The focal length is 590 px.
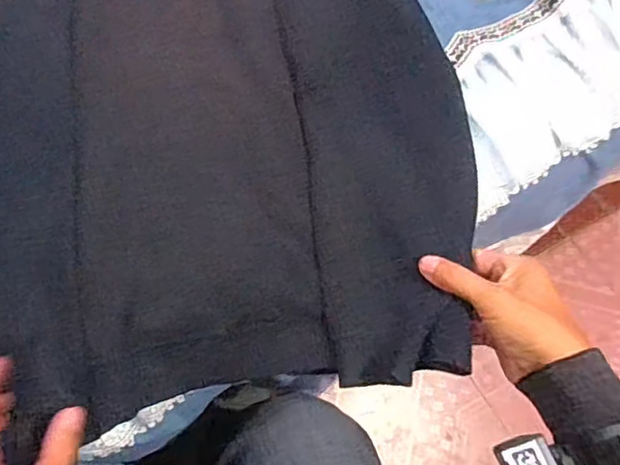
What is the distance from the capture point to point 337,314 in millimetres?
551

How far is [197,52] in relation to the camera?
59.5cm

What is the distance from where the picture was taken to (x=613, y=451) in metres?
0.419

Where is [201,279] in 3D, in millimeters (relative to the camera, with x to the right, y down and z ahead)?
(-105, 44, 547)

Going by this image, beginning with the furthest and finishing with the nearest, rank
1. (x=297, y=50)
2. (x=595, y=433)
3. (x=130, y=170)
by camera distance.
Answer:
(x=297, y=50) → (x=130, y=170) → (x=595, y=433)

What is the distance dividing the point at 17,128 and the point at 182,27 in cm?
20.1

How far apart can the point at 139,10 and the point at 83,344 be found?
0.345 m

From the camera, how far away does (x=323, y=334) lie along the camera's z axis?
0.561 m

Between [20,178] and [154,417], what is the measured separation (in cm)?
26.6

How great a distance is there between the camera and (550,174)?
673mm

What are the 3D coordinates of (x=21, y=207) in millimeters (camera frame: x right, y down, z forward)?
(-274, -24, 517)

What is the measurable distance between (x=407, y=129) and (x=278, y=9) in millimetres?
189

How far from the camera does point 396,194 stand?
557 millimetres

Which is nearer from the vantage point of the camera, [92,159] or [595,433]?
[595,433]

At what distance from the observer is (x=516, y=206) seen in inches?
26.64

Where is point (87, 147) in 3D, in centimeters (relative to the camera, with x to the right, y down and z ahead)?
(-21.4, -8.2, 53.3)

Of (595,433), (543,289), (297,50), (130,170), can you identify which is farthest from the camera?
(297,50)

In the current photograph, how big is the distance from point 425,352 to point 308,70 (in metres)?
0.301

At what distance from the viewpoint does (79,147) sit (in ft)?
1.743

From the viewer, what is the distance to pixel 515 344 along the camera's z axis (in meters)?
0.467

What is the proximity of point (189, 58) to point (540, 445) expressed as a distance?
1.491 ft

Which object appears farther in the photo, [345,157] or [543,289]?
[345,157]

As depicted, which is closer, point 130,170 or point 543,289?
point 543,289
